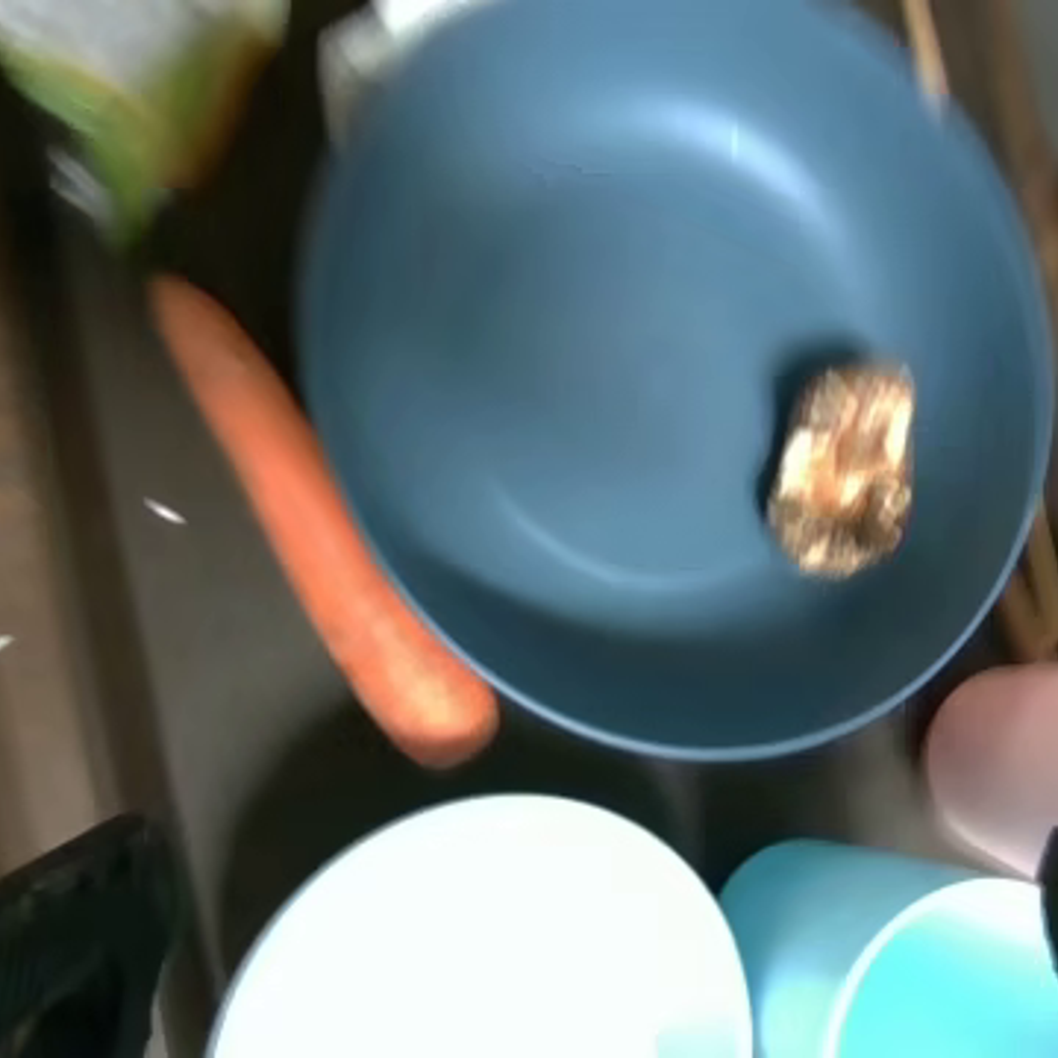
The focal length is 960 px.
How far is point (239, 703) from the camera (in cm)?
23.6
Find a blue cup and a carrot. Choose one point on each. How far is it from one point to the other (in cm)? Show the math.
Blue cup: pixel (824, 924), depth ~ 22.0 cm
Carrot: pixel (424, 695), depth ~ 22.5 cm
Gap across the image ~ 10.7 cm
Depth gap = 22.5 - 22.0 = 0.5 cm
Total distance = sqrt(gap across the image**2 + depth gap**2) = sqrt(10.7**2 + 0.5**2) = 10.7 cm
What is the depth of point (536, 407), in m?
0.266
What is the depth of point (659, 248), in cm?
28.2
